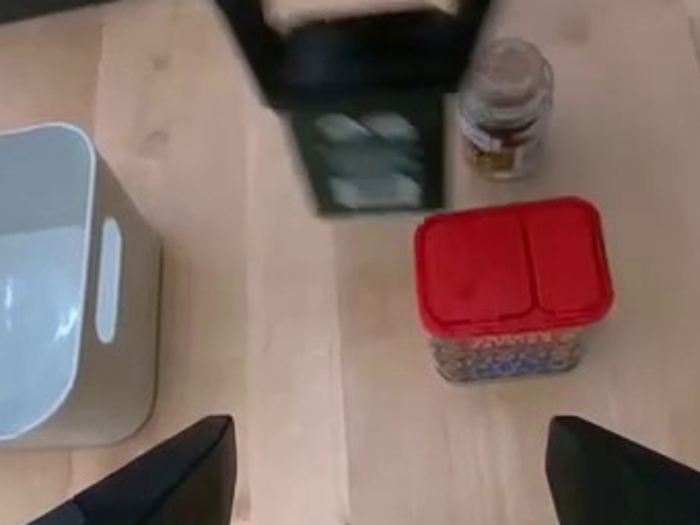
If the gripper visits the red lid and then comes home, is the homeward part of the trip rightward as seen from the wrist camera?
no
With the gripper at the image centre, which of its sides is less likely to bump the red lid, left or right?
left
